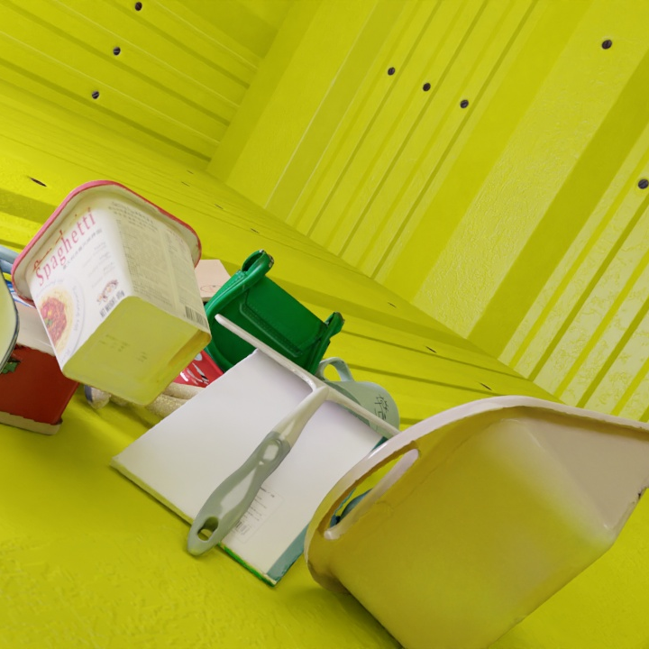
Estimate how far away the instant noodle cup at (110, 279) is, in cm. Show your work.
Edges: (40, 229), (196, 356)
Real span ≈ 14.1 cm
Span in the image = √((196 − 40)² + (356 − 229)²) = 201 px
Focal length ≈ 830 px
Distance = focal length × real span ÷ span in the image = 830 × 14.1 ÷ 201 = 58.2 cm
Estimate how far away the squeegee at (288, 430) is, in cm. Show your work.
Edges: (217, 314), (215, 545)
Real span ≈ 17.7 cm
Span in the image = √((217 − 215)² + (545 − 314)²) = 231 px
Distance = focal length × real span ÷ span in the image = 830 × 17.7 ÷ 231 = 63.6 cm
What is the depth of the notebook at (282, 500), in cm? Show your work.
Edges: (124, 447), (288, 570)
Real span ≈ 16.3 cm
Span in the image = √((288 − 124)² + (570 − 447)²) = 205 px
Distance = focal length × real span ÷ span in the image = 830 × 16.3 ÷ 205 = 66.0 cm
